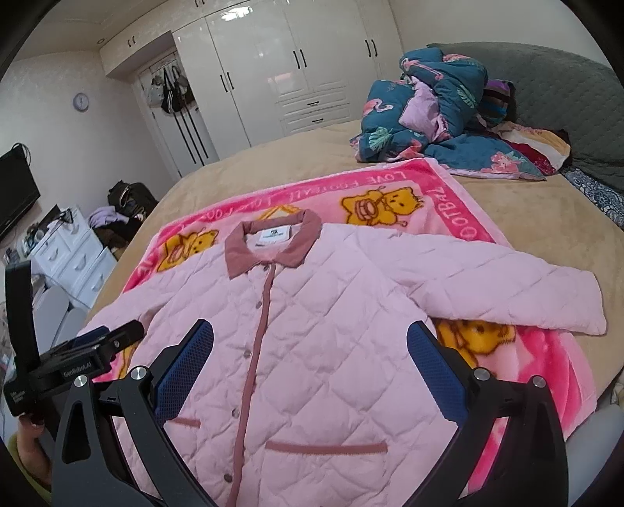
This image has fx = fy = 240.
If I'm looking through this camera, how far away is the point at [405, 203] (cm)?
57 centimetres.
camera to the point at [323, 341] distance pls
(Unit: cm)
33 centimetres.
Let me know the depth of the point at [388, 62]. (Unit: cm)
192 centimetres.
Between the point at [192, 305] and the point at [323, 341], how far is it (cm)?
30 centimetres.
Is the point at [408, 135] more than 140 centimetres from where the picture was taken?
Nope.
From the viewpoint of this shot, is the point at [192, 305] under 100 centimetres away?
Yep.
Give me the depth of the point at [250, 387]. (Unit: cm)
29 centimetres.
